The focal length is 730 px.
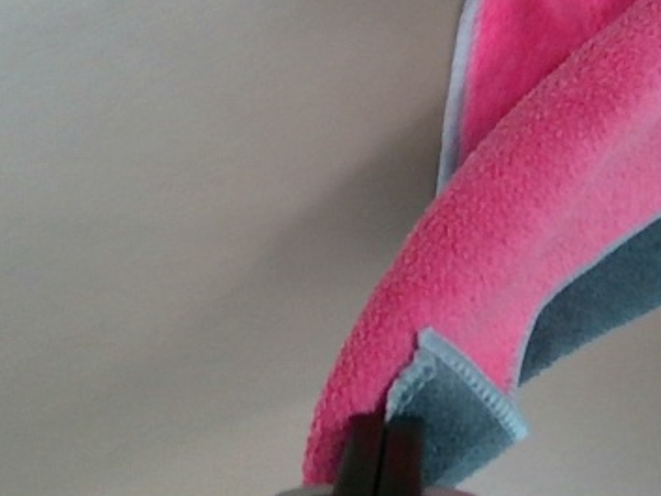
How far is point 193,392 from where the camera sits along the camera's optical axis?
30.2 cm

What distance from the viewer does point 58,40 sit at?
239 millimetres

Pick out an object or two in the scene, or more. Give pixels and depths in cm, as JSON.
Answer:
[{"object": "cloth", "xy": [587, 156], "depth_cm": 17.5}]

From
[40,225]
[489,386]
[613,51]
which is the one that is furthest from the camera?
[40,225]

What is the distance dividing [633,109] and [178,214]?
15.9 cm

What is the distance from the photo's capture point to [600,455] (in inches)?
12.43

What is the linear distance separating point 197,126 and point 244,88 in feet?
0.07

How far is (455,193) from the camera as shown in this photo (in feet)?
0.57

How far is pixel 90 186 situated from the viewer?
0.859 ft

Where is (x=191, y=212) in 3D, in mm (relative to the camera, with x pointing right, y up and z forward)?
(-48, 13, 265)

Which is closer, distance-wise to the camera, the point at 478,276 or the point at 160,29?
the point at 478,276

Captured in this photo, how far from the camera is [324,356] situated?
293mm

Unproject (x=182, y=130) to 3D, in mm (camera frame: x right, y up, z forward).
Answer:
(-49, 40, 251)

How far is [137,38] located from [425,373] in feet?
0.49

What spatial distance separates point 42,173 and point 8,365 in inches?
3.24

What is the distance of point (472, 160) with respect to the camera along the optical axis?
0.18 metres

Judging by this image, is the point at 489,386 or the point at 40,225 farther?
the point at 40,225

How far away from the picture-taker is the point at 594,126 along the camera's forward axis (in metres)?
0.18
